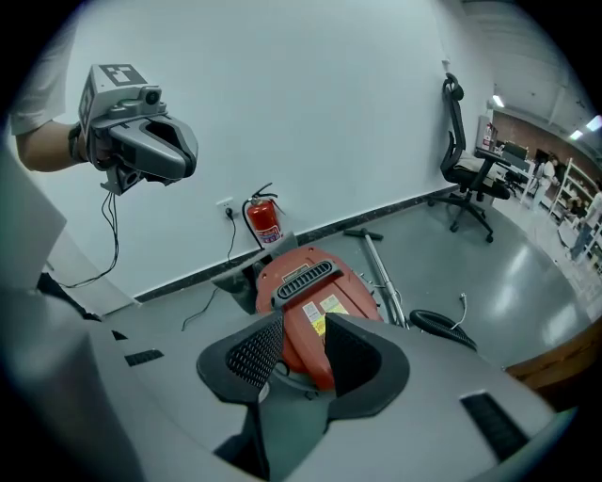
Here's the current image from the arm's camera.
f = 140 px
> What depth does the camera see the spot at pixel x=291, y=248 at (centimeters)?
42.7 centimeters
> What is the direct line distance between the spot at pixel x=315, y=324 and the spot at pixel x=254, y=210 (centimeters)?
54.2 centimeters
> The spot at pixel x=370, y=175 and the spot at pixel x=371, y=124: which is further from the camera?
the spot at pixel x=370, y=175
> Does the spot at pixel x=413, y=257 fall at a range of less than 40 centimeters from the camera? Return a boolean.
false
